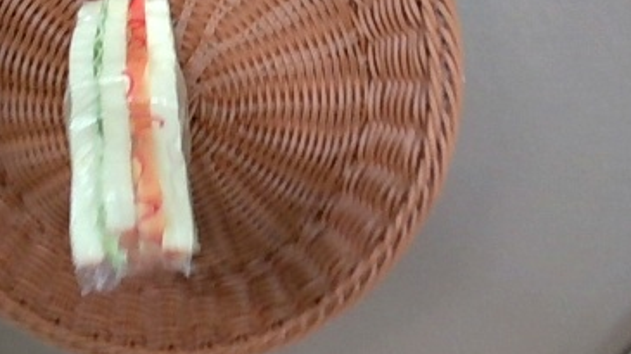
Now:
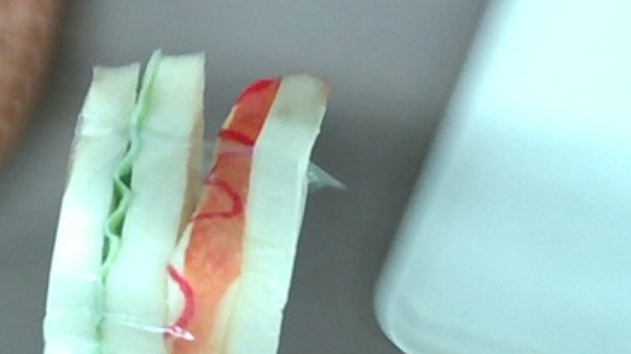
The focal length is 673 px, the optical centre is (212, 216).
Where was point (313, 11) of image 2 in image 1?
[573, 257]
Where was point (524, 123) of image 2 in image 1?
out of view
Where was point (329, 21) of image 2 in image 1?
[581, 267]
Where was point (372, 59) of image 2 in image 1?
[600, 300]
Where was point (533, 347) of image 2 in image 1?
out of view
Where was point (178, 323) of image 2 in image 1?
out of view
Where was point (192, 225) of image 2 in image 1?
out of view
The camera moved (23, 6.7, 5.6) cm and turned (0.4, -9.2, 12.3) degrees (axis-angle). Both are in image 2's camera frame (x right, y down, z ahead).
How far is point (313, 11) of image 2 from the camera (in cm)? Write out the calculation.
Match in image 1: (573, 257)
Lens distortion: small
With the camera's turn undone = (573, 257) rotated by (-0.4, 9.2, -12.3) degrees = (727, 168)
Disparity in x = 727 − 313 = 414 px
Pixels from centre = 727 − 212 = 515 px
Depth = (focal length × move right − pixels from centre × move ahead) ÷ disparity = (673 × 23 − 515 × 5.6) ÷ 414 = (15479 − 2884) ÷ 414 = 12595 ÷ 414 = 30.4 cm
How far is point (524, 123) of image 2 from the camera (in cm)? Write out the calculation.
Match in image 1: out of view, so can't triangulate
Estimated depth ≈ 30.4 cm
